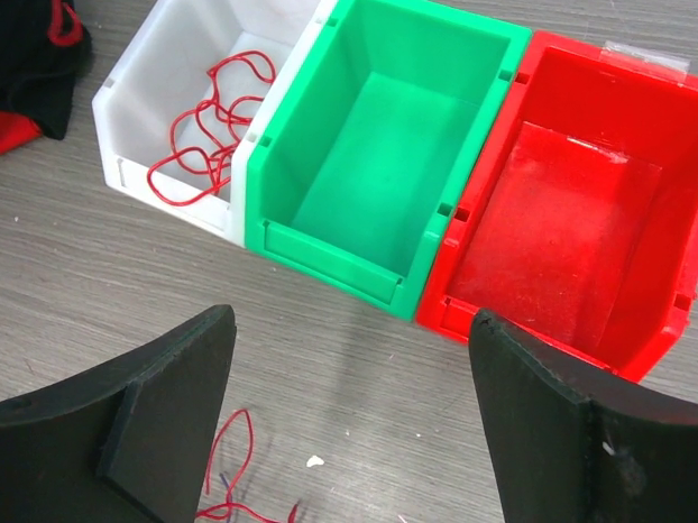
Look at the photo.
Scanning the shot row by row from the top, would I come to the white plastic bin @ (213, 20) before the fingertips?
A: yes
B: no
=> A
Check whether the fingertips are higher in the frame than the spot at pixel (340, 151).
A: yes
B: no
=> B
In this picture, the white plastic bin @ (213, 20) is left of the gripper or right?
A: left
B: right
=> A
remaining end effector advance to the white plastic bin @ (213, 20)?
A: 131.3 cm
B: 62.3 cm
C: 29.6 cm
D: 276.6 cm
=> C
